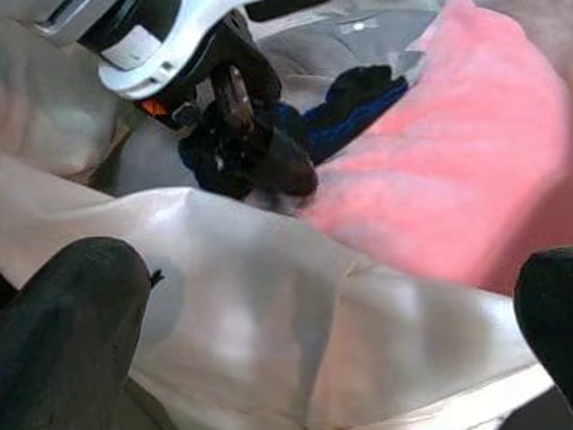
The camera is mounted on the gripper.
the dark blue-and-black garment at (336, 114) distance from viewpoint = 397 millimeters
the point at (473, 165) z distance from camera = 366 millimeters
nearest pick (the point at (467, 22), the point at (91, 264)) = the point at (91, 264)
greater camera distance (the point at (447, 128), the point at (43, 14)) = the point at (447, 128)
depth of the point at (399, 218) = 356 millimeters
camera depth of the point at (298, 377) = 230 millimeters
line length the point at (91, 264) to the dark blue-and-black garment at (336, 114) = 326 millimeters
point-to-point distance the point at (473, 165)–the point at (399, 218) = 59 millimeters
